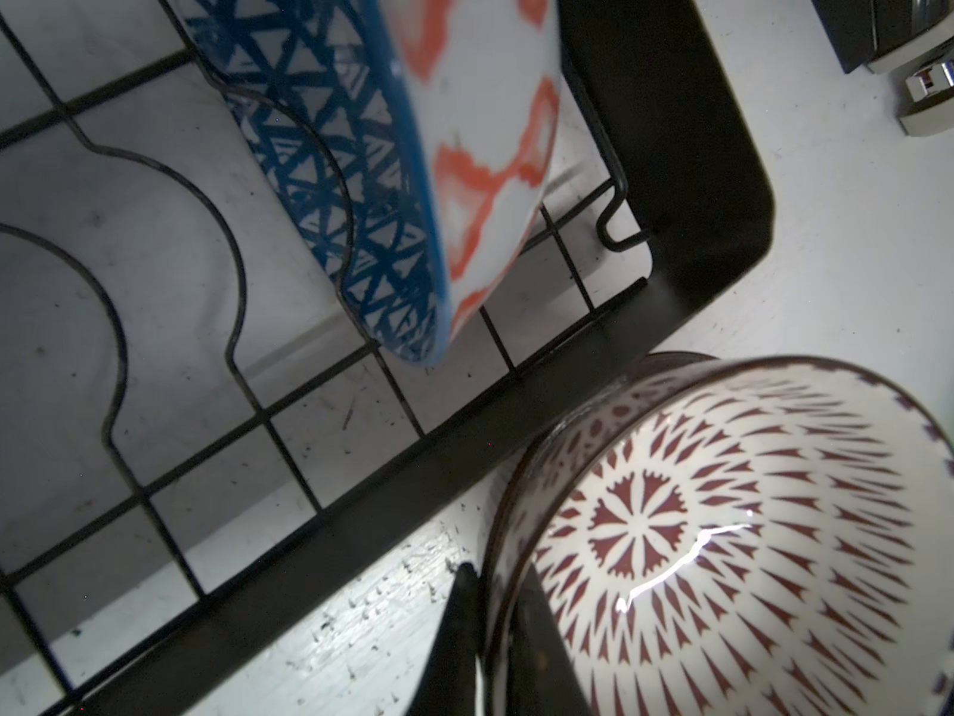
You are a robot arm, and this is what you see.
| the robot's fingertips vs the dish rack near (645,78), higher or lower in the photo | lower |
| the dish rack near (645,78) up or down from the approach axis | up |
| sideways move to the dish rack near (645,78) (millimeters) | right 46 |
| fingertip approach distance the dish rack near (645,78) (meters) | 0.077 |
